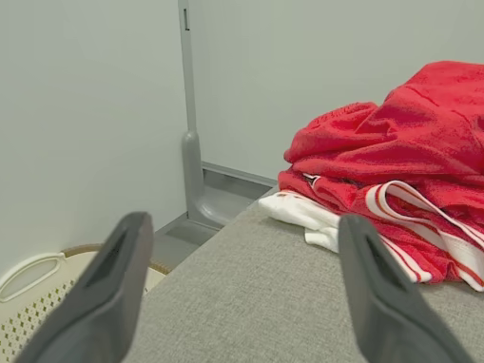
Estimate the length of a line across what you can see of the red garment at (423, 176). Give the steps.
Real size ≈ 14.5 cm
Endpoints: (386, 98), (478, 289)
Size in the image = √((478 - 386)² + (289 - 98)²) = 212 px
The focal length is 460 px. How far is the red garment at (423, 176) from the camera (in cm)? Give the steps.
Depth = focal length · real size / size in the image = 460 · 14.5 / 212 = 31.5 cm
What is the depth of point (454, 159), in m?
0.303
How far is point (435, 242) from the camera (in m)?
0.316
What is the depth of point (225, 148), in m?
1.108
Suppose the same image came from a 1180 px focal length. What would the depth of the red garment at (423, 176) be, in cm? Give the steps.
Depth = focal length · real size / size in the image = 1180 · 14.5 / 212 = 80.7 cm
